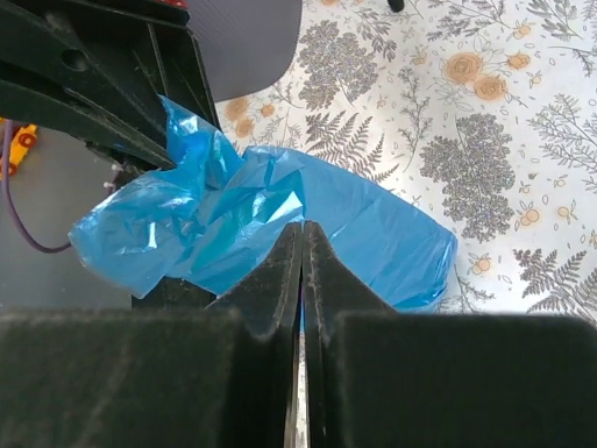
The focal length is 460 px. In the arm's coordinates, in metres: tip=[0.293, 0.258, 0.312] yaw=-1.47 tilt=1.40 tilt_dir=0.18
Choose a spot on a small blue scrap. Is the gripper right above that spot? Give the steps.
Small blue scrap: pixel (199, 221)
Spot straight below the gripper: (468, 350)
Error right in the image ≈ -0.050 m
Error up in the image ≈ 0.016 m
Image right, in the arm's axes = (cos(yaw), sin(yaw)) = (cos(-1.47), sin(-1.47)) = (0.101, -0.995)
Image up, in the arm's axes = (-sin(yaw), cos(yaw)) = (0.995, 0.101)
Move = error right × image right + error up × image up = -0.050 × (0.101, -0.995) + 0.016 × (0.995, 0.101) = (0.011, 0.051) m
New position = tip + move = (0.293, 0.258) + (0.011, 0.051) = (0.304, 0.309) m
Distance to move = √(0.011² + 0.051²) = 0.052 m
Lined up (within 0.02 m)? 0.052 ≥ 0.02, so no
